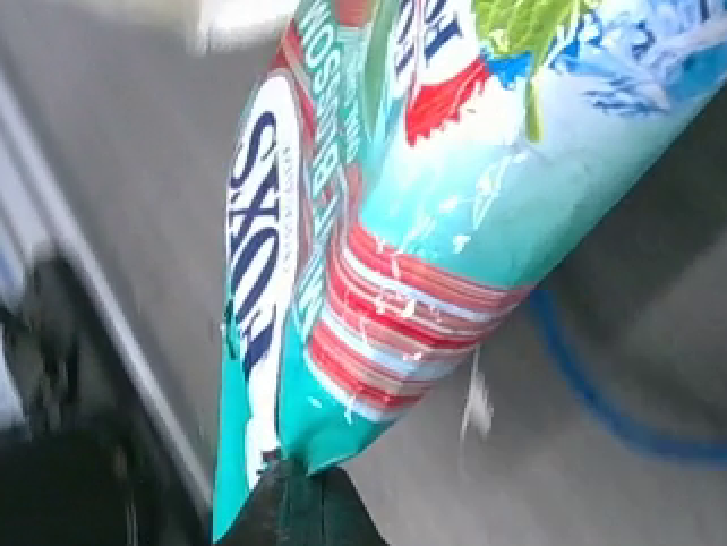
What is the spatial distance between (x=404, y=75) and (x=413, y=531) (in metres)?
0.137

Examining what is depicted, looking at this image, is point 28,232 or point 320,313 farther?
point 28,232

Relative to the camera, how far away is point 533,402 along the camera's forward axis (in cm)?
19.1

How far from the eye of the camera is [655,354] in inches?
6.70

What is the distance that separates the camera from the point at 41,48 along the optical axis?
1.143 ft

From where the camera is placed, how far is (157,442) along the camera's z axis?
299mm

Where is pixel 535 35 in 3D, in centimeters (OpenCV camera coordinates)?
(1.8, -2.5, 9.9)

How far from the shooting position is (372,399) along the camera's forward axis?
12.4 cm

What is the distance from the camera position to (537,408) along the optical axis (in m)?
0.190

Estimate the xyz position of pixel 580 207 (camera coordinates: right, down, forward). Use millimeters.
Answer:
(25, -7, 107)

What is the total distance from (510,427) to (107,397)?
17.0cm

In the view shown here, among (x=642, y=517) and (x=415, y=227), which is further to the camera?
(x=642, y=517)

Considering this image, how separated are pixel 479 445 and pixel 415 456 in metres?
0.021

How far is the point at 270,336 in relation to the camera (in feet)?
0.478

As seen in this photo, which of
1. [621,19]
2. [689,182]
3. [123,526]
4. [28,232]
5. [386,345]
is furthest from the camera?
[28,232]

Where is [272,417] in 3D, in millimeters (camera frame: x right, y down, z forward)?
(-14, 23, 139)

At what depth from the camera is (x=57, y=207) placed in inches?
13.73

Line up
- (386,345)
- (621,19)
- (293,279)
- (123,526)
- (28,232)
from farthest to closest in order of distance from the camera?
(28,232) > (123,526) > (293,279) > (386,345) > (621,19)

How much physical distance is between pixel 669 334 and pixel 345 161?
0.246ft

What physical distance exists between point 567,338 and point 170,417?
0.161 metres

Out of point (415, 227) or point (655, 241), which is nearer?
point (415, 227)

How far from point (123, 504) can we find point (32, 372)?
0.289ft

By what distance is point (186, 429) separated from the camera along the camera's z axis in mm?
292
